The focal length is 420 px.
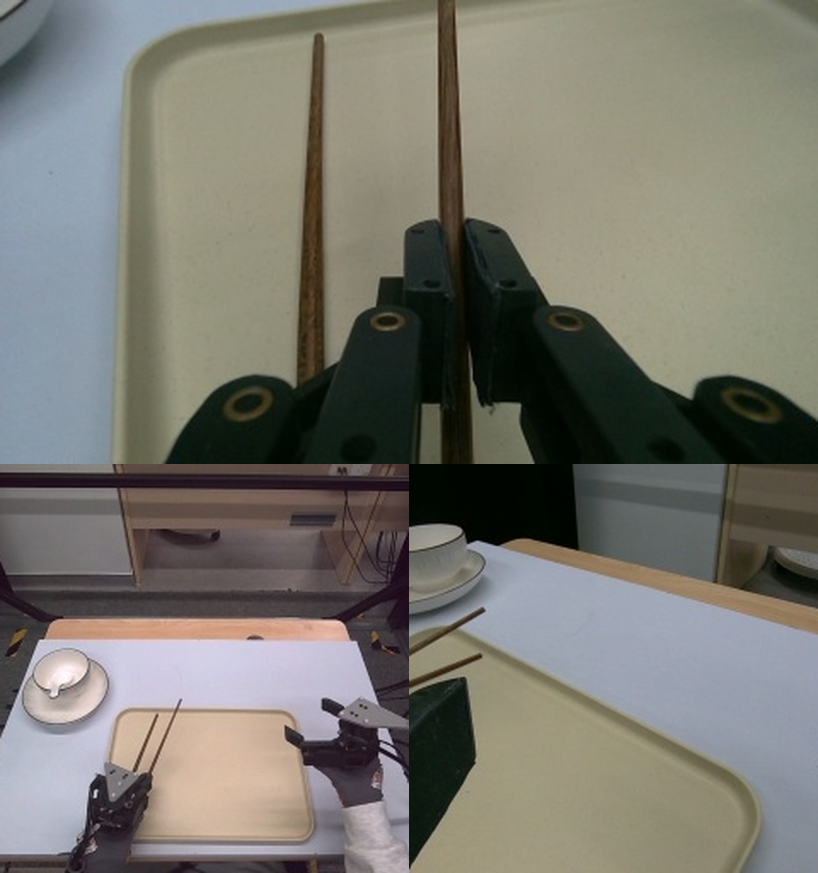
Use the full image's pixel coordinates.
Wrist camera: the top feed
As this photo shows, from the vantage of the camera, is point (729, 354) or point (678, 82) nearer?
point (729, 354)

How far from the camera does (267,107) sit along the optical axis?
0.603 feet

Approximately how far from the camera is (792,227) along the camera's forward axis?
0.161m

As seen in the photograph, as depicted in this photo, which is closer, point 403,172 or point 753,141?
point 403,172

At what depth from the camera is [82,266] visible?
0.138 metres

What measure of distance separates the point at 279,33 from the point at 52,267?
5.58 inches

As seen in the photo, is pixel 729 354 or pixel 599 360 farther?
pixel 729 354

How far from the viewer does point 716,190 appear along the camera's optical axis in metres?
0.170

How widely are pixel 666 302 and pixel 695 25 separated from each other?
19.5 centimetres

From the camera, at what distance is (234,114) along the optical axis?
0.591ft

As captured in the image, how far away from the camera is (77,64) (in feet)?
0.648

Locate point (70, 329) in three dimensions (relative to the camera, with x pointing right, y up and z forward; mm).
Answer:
(-103, -29, 126)

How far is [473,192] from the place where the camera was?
0.163m

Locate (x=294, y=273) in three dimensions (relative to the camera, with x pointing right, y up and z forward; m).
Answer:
(-0.038, -0.014, 0.138)

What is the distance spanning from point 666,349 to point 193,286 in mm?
151

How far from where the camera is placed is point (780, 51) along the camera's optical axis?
0.758 feet

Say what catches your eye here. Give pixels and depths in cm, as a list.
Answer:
- tray (627, 194): 16.7 cm

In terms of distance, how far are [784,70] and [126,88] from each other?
0.320 m
